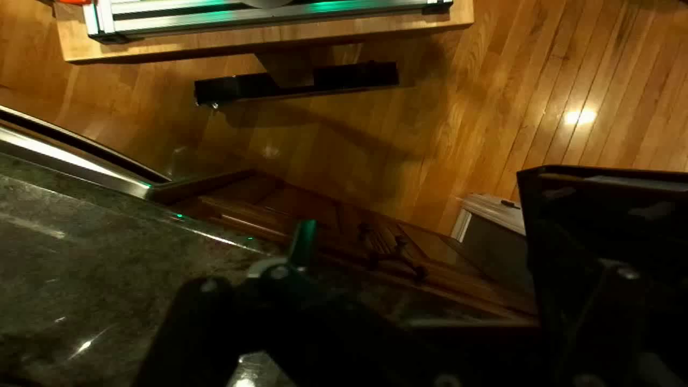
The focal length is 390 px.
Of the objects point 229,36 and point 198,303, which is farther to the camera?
point 229,36

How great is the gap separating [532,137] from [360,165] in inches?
20.13

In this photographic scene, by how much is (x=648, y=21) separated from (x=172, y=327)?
1473 millimetres

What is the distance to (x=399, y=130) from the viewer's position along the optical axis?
3.702 feet

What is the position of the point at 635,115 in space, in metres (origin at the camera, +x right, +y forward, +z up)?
(0.847, 1.159, 0.234)

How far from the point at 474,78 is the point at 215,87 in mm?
710

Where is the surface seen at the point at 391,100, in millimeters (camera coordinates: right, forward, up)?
(125, 1116, 267)

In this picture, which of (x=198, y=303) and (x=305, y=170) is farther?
(x=305, y=170)

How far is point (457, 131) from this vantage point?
1138mm

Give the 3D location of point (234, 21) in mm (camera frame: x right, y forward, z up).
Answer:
(-124, 433, 191)

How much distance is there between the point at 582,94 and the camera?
1.145 m

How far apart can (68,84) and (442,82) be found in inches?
40.28

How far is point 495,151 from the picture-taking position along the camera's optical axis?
1151mm

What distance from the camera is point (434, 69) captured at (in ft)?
3.644

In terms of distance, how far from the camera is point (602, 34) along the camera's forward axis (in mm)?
1127

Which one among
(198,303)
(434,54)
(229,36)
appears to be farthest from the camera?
(434,54)

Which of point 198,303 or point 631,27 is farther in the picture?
point 631,27

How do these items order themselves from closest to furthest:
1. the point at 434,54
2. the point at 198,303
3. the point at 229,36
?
the point at 198,303, the point at 229,36, the point at 434,54

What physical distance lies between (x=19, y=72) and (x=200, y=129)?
49.0 cm

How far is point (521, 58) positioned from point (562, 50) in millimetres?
121

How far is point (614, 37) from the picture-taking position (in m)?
1.130

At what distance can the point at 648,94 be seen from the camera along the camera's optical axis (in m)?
1.154

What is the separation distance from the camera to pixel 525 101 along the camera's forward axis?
1.138 metres
